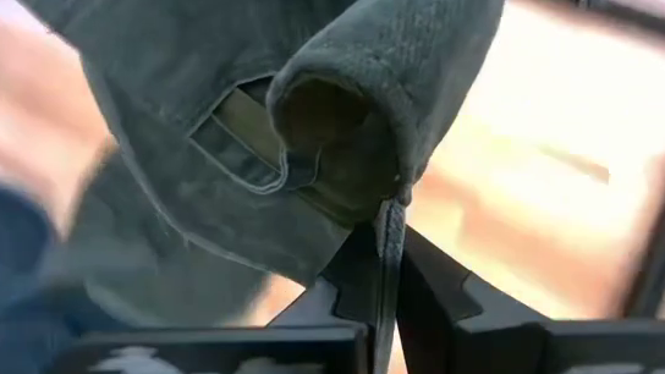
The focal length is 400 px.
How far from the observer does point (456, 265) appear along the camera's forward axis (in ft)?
0.252

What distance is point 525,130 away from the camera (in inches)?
15.37

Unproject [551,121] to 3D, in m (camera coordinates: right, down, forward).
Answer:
(0.223, -0.066, 0.388)

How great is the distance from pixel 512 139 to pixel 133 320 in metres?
0.415

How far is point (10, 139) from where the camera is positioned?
0.510 meters

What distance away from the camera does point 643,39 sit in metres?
0.380

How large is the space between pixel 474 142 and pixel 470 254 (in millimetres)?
113

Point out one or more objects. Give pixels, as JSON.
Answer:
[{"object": "hat", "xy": [269, 104]}]

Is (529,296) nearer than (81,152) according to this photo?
Yes

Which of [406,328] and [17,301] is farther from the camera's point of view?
[17,301]

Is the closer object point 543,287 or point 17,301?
point 543,287

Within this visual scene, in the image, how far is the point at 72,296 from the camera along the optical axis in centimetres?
42.2

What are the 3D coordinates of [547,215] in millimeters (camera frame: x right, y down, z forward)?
(206, 27, 368)

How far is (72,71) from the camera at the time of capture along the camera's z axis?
20.42 inches

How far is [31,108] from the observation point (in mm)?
516

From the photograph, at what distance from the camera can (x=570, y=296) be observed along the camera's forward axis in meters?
0.350

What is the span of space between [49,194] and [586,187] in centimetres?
59.1

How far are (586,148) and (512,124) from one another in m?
0.074
